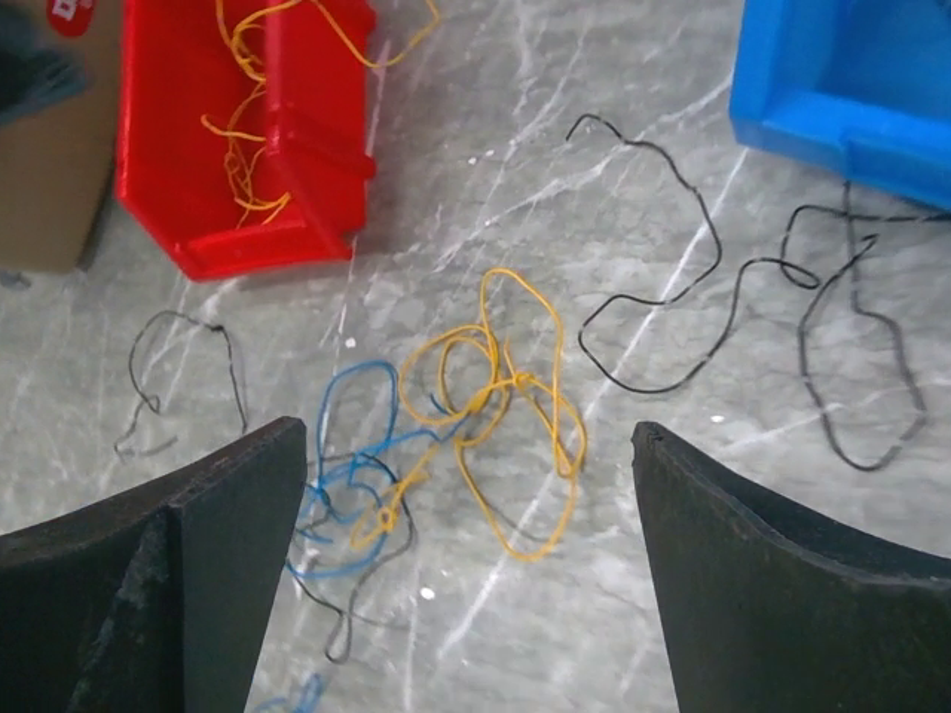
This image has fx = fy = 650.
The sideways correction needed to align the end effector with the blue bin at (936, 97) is 17.5 cm to the right.
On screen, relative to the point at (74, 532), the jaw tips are higher.
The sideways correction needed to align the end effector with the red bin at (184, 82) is 17.5 cm to the left.
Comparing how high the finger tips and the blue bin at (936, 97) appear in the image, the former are lower.
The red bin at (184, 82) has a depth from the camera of 37.5 cm.
